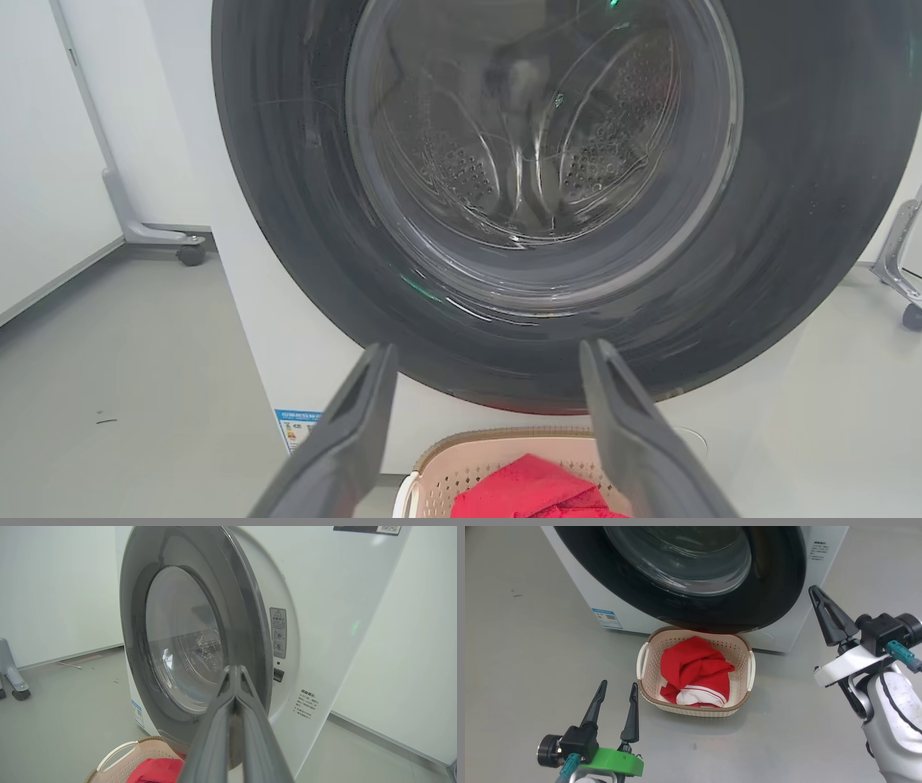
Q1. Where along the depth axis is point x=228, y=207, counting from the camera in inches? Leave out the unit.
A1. 16.6

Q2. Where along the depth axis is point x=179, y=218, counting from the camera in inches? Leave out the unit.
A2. 42.0

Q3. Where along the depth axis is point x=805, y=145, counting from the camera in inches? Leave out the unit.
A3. 12.1

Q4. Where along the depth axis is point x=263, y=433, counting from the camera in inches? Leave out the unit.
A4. 26.1

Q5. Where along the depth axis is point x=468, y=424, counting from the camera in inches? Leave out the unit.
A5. 20.0

